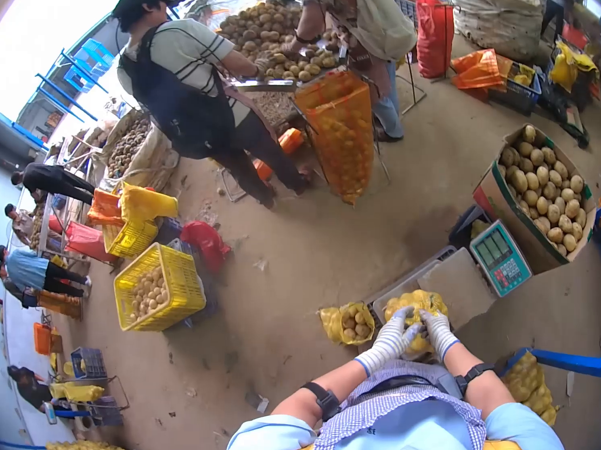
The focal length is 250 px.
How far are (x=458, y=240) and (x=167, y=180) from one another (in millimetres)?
2313

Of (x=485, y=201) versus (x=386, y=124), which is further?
(x=386, y=124)

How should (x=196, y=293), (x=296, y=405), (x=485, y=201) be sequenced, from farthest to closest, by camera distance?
(x=196, y=293), (x=485, y=201), (x=296, y=405)

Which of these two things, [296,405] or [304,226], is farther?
[304,226]

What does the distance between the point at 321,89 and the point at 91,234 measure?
7.697ft

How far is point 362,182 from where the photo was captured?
1310 mm

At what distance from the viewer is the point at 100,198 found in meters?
1.448

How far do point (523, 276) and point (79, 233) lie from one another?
2.970 m

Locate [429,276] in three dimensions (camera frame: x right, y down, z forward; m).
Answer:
(0.411, 0.165, 0.705)

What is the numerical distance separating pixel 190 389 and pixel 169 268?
0.965 metres

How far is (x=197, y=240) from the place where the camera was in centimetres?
155.1

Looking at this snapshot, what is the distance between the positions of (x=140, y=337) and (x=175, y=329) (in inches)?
21.20

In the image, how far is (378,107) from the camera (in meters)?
1.184

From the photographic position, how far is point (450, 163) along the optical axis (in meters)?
1.302

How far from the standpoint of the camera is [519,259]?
51.2 cm

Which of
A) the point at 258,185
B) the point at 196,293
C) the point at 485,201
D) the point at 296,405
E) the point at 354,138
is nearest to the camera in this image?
the point at 296,405

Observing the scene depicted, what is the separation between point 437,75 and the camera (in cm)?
139.7

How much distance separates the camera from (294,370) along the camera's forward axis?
122.0 cm

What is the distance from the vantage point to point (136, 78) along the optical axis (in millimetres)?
632

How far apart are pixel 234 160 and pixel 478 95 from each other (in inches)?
69.69

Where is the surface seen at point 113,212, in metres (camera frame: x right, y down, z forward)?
(-1.476, -0.105, 1.548)

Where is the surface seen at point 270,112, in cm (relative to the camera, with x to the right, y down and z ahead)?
(-23.7, -89.4, 181.6)
